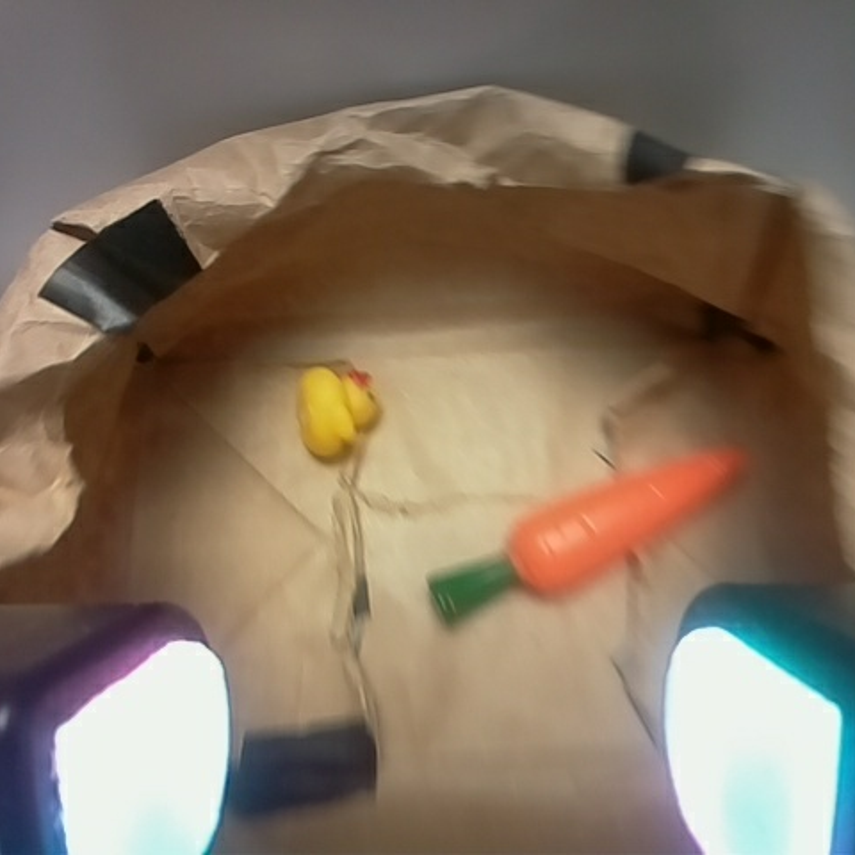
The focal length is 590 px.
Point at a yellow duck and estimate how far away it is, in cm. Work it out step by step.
Location: (339, 408)
Edge pixels: (298, 413), (378, 413)
Apparent size = 378 − 298 = 80 px
True size ≈ 3.0 cm
Distance = focal length × true size ÷ apparent size = 590 × 3.0 ÷ 80 = 22.1 cm
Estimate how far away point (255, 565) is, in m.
0.218
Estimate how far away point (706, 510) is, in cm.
21.8
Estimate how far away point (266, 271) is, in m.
0.220
